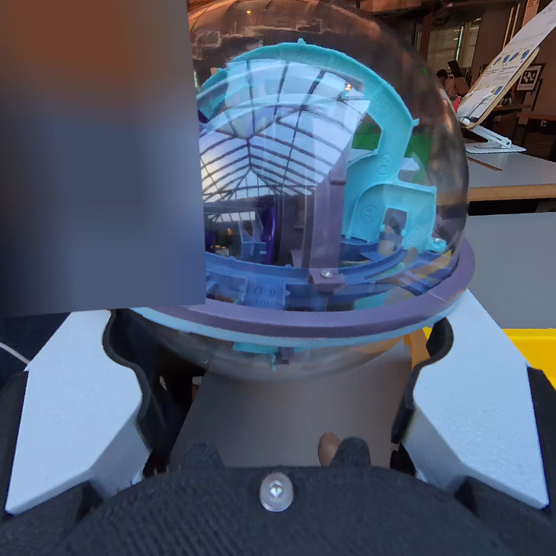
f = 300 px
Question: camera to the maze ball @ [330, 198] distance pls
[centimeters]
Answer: 9.0 centimeters.

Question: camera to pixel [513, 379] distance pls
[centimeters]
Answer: 7.2 centimeters.

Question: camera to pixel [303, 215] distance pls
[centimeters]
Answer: 8.9 centimeters.

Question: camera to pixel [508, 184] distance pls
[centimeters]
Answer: 67.1 centimeters.

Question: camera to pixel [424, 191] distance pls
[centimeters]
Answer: 9.9 centimeters.

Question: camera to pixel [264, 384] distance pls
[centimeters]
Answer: 32.7 centimeters.

